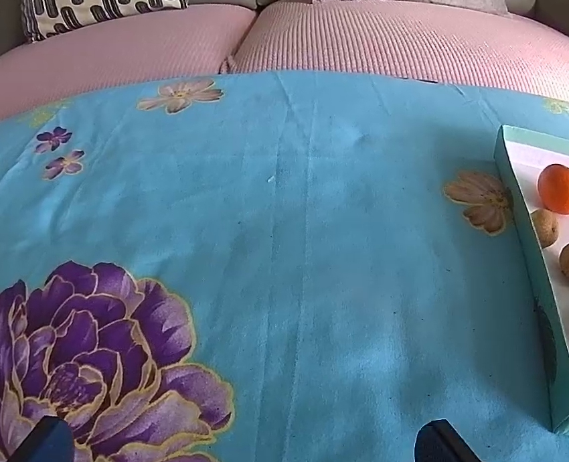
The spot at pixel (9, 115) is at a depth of 50.2 centimetres.
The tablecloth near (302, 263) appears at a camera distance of 22.7 centimetres.
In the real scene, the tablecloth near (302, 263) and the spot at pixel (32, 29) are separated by 90.9 centimetres, point to point.
